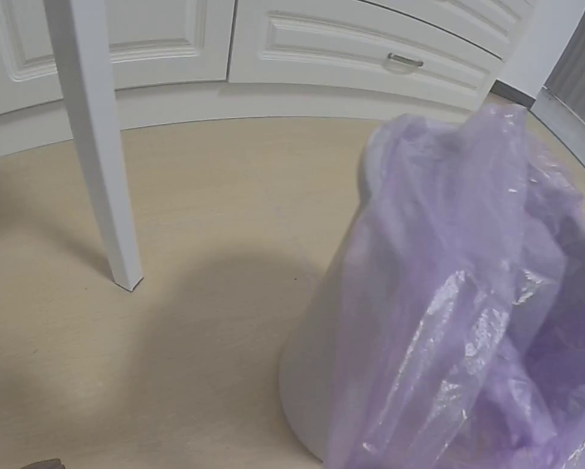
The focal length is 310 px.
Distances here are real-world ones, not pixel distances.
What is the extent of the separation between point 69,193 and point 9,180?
12.7 cm

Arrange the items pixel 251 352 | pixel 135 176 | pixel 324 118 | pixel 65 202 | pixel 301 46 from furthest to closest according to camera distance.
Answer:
pixel 324 118 → pixel 301 46 → pixel 135 176 → pixel 65 202 → pixel 251 352

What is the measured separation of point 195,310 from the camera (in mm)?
325

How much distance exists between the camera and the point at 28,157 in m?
0.43

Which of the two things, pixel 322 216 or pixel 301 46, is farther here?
pixel 301 46

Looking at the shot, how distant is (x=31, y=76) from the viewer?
0.36m

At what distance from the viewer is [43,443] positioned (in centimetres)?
17.7

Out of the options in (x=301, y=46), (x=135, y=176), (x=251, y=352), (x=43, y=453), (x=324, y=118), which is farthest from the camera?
(x=324, y=118)

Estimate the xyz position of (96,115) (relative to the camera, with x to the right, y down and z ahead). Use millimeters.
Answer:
(-119, -84, 175)

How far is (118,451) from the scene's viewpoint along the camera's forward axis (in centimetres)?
20.1

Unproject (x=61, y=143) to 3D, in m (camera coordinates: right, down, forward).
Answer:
(-0.397, -0.188, 0.467)

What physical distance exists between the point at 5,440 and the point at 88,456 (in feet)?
0.29

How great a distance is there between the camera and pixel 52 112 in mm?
425

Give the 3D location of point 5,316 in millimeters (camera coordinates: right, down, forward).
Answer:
(-315, 76, 243)

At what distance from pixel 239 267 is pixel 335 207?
21.2 cm

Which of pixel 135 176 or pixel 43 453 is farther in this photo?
pixel 135 176

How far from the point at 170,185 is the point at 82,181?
14.0 centimetres

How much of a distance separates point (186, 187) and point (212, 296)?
196 mm

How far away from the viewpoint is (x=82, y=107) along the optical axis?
16.7cm

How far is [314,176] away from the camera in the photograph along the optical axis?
22.26 inches

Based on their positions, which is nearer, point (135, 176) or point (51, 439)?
point (51, 439)

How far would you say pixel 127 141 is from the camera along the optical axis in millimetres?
510

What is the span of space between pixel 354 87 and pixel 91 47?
636 mm
